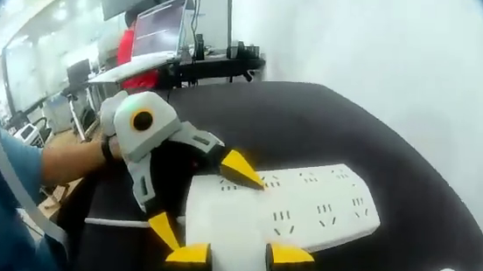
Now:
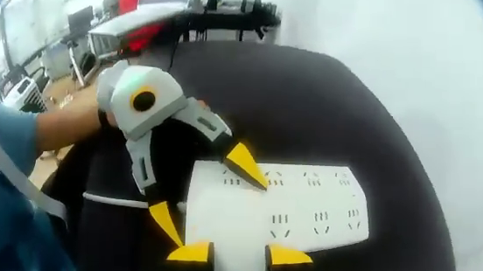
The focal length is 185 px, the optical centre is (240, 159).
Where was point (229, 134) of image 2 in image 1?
[222, 145]
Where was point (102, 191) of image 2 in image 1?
[105, 214]
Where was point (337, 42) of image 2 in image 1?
[318, 67]
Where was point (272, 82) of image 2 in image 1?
[261, 111]
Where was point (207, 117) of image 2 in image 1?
[201, 135]
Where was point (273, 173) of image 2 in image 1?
[269, 177]
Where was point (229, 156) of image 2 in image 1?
[224, 162]
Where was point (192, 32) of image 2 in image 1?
[184, 83]
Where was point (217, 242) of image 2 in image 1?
[215, 244]
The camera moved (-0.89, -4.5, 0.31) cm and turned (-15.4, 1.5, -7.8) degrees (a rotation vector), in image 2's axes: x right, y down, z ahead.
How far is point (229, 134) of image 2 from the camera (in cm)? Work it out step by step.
Match in image 1: (222, 145)
Lens distortion: small
With the camera's turn undone = (222, 145) rotated by (15.4, -1.5, 7.8) degrees = (222, 90)
Disparity in y = 90 − 134 = -44 px
Pixels from centre = 90 − 159 = -69 px
Depth = (focal length × move down − pixels from centre × move ahead) ÷ disparity = (185 × (-4.5) − (-69) × 0.31) ÷ (-44) = (-832.5 − (-21.39)) ÷ (-44) = -811.11 ÷ (-44) = 18.4 cm
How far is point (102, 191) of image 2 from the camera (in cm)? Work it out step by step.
Match in image 1: (105, 214)
Lens distortion: too large to triangulate
Depth ≈ 18.7 cm
